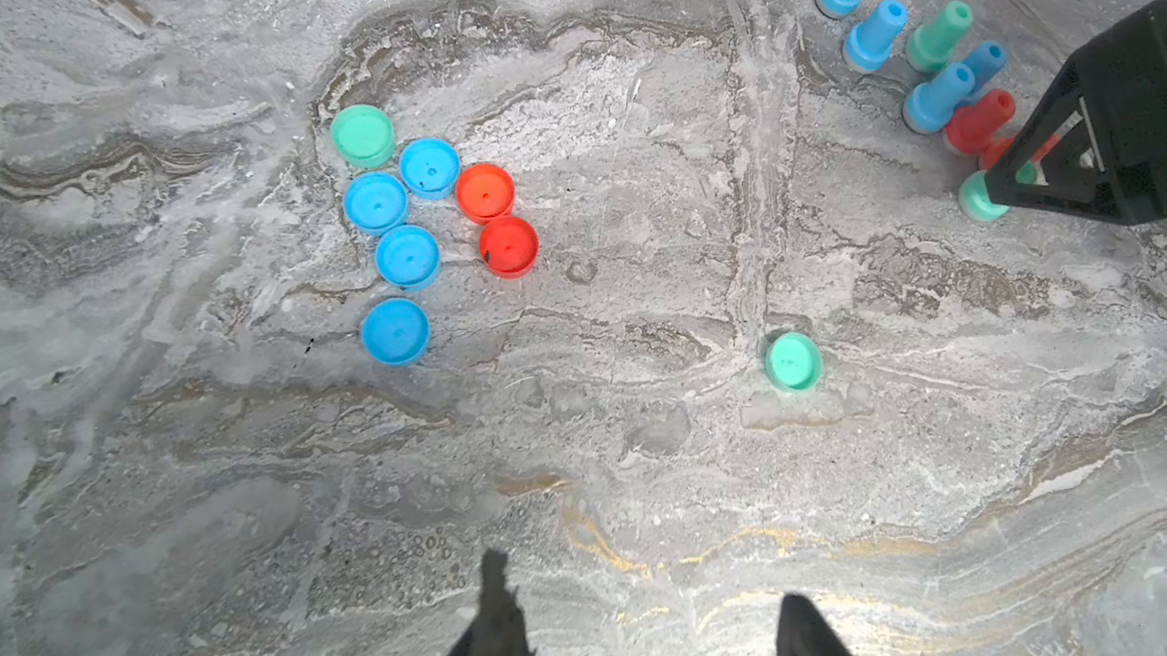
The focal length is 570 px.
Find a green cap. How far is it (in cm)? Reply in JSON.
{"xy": [361, 127], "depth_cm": 25.8}
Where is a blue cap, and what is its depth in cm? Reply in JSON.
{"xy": [395, 331], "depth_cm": 23.8}
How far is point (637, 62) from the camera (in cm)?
30.4
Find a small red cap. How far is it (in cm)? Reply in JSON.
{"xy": [507, 243], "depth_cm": 25.5}
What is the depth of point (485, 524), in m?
0.23
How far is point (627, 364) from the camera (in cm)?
26.0
